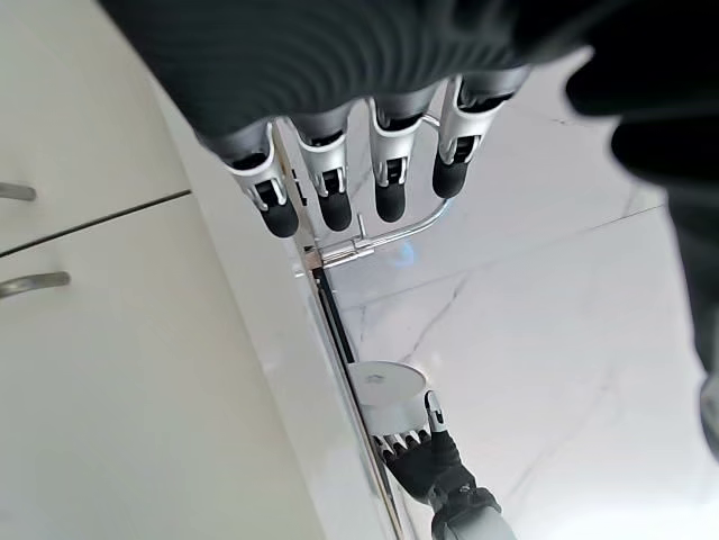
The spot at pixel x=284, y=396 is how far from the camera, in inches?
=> 9.7 in
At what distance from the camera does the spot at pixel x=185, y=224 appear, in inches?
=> 10.5 in
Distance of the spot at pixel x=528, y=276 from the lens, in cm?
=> 80.8 cm
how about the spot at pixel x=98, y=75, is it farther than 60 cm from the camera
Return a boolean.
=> False
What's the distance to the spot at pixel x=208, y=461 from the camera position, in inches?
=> 12.0 in
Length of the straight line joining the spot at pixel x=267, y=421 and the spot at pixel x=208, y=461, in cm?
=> 6.4 cm
